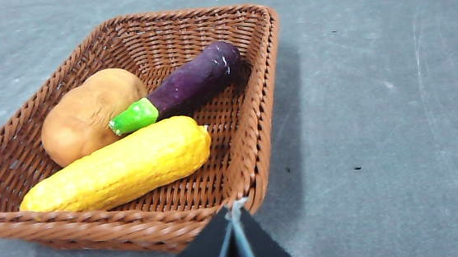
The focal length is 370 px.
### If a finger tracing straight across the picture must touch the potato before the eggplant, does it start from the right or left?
left

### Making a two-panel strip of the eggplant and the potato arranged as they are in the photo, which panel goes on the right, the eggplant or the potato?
the eggplant

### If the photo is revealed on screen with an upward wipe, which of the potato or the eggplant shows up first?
the potato

